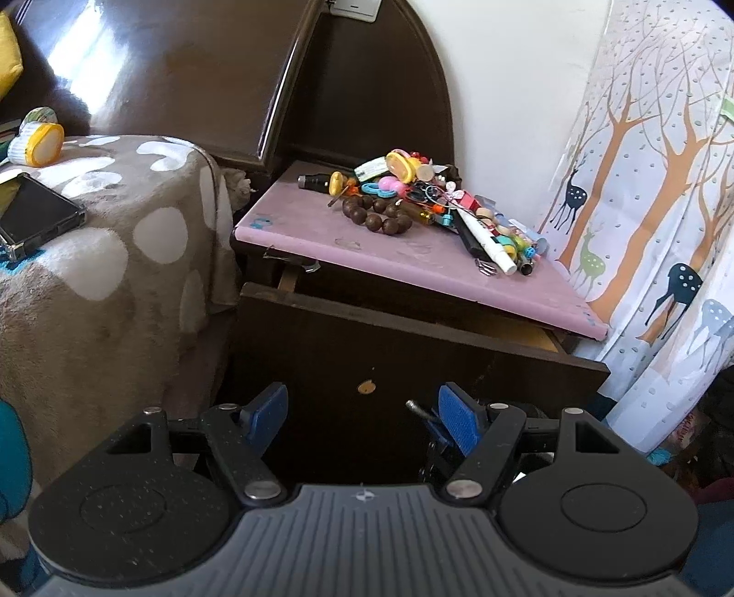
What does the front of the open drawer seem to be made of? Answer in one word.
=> Wood
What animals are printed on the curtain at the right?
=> Deer
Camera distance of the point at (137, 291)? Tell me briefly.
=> Around 231 millimetres.
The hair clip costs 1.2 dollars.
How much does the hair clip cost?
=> 1.2 dollars
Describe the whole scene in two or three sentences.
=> A gripper with two blue pads faces a dark cabinet with a partly open drawer and a pink top covered in a pile of small items. A bed or couch with a spotted blanket is on the left, in front of a glossy dark headboard. A white wall and a printed curtain are on the right.
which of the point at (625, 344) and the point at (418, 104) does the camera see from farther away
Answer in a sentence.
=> The point at (418, 104) is the farther one.
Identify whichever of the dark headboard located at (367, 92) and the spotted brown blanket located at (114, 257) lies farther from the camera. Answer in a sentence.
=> The dark headboard is the more distant one.
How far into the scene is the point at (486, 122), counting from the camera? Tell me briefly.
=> About 594 millimetres from the camera.
